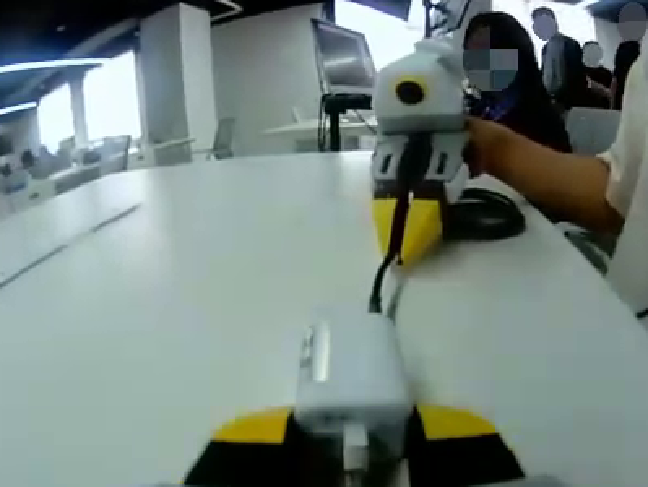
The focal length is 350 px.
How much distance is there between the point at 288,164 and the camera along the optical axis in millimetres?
722

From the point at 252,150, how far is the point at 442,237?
195.64 inches

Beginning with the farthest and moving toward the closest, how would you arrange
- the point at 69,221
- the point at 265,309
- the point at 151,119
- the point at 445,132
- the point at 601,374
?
the point at 151,119 > the point at 69,221 > the point at 445,132 > the point at 265,309 > the point at 601,374

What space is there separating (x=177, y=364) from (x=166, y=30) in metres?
4.726

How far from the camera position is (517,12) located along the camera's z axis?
3.301m

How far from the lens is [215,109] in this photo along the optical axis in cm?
438.8

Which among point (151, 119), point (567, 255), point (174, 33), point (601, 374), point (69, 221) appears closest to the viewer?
point (601, 374)

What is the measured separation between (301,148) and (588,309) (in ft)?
8.014

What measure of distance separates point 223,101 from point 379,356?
5378mm

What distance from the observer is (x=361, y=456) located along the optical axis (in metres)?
0.080

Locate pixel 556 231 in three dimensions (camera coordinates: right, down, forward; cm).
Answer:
(22.1, -1.2, 27.3)

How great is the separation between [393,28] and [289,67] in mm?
1551

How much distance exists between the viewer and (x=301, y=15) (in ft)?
13.450

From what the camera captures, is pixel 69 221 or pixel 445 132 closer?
pixel 445 132

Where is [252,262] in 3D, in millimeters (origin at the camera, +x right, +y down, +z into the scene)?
(-57, 15, 269)

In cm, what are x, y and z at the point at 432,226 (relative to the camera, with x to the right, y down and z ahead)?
(8.0, -1.3, 24.2)

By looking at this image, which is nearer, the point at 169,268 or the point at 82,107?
the point at 169,268

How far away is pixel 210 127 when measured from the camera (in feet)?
14.064

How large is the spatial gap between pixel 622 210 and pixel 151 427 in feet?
1.519

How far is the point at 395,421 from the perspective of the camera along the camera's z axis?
0.091 m

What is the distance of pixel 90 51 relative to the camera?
3.924 meters

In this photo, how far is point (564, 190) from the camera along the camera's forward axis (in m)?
0.327

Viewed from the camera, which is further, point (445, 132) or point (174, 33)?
point (174, 33)
